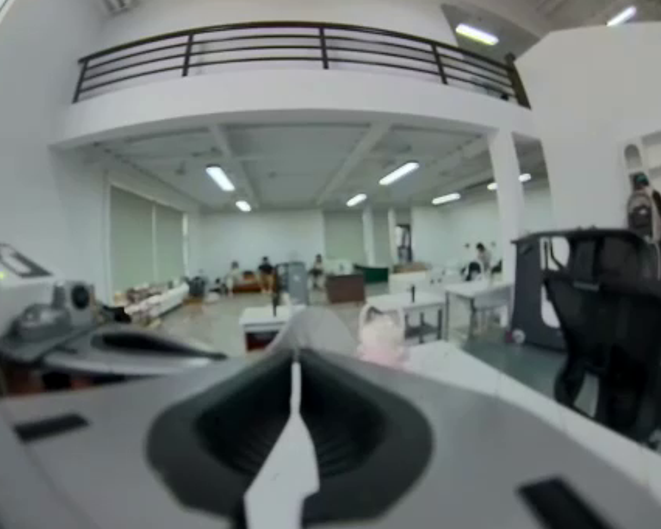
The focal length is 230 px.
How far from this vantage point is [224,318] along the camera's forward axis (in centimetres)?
420.2

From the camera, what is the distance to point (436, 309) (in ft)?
7.523

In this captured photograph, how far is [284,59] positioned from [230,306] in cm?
489.1

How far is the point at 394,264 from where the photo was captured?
7.033 metres

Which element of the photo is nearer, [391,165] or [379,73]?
[379,73]

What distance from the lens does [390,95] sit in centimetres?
199.0

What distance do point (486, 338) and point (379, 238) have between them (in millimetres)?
4764

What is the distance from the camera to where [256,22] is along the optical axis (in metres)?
1.764

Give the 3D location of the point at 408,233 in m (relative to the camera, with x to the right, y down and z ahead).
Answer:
(2.373, -0.902, 6.954)

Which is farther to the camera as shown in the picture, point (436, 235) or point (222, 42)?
point (436, 235)

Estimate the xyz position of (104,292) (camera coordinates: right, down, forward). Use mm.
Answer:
(-3223, 508, 2483)

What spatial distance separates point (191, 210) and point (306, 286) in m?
4.038

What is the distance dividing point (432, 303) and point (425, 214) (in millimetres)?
5391

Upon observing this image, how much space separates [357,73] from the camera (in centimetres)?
189.8

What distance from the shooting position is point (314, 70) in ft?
5.939

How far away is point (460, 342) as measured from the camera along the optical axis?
8.597 ft

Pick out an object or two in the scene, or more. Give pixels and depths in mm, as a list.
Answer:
- cup [382,340]: 490 mm

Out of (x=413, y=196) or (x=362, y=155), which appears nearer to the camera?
(x=362, y=155)
